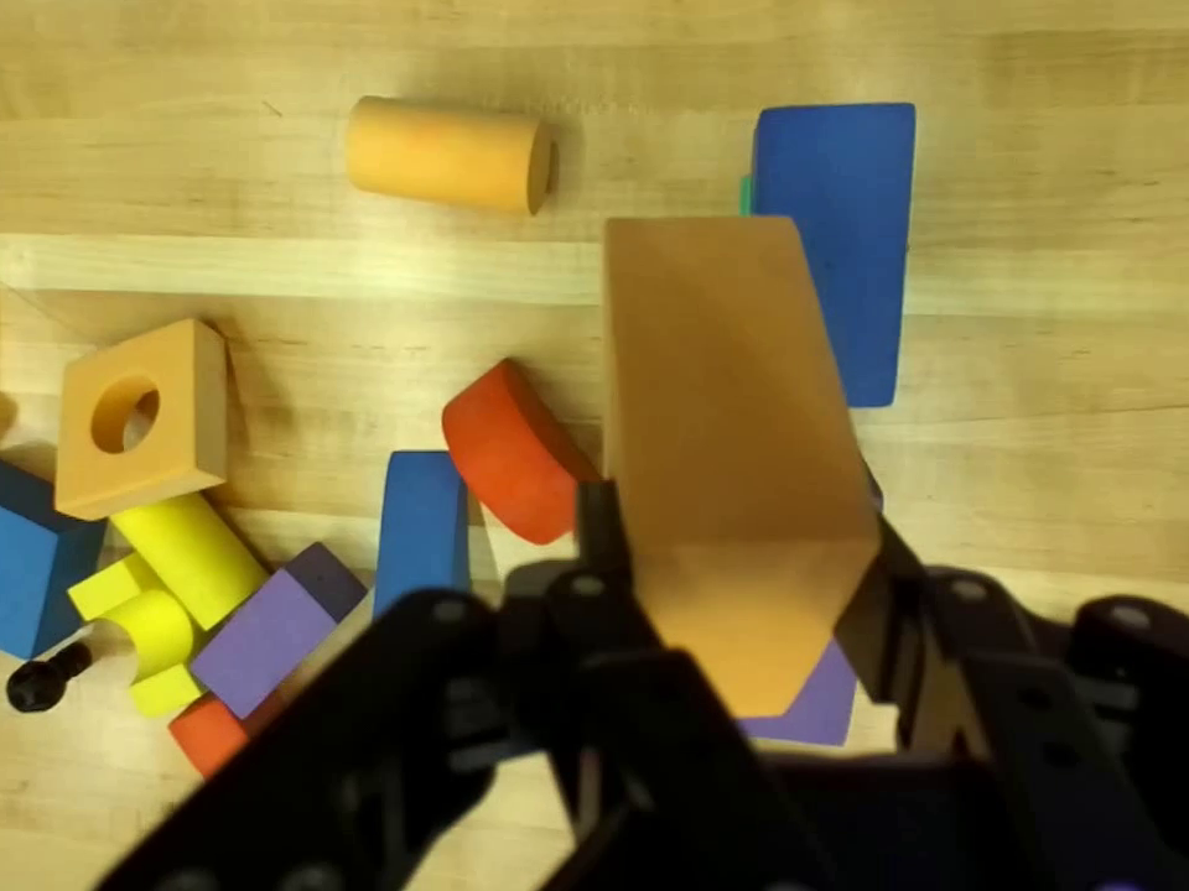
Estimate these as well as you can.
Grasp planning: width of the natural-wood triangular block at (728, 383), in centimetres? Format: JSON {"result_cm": 3.8}
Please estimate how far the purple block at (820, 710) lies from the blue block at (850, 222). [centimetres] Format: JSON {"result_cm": 13.2}
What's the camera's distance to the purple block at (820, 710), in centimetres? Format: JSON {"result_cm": 25.2}
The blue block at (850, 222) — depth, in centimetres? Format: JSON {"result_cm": 22.2}
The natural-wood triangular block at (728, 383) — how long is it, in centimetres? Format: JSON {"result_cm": 9.4}
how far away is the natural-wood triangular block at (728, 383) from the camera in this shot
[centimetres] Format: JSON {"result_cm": 14.8}
